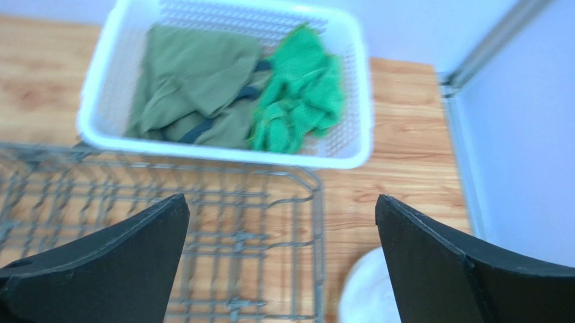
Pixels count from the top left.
Which is nearer to the camera, would you say: the spot at pixel (138, 229) or the spot at pixel (2, 211)?
=> The spot at pixel (138, 229)
dist the spot at pixel (117, 142) to the spot at pixel (8, 261)? No need to be exact.
=> 208 millimeters
How far apart are the spot at pixel (138, 229) and the spot at pixel (343, 55) in real space, point to point? No need to be exact.
=> 464 millimeters
Looking at this photo, what's the depth of the spot at pixel (8, 261)? No need to be exact.
=> 385 millimeters
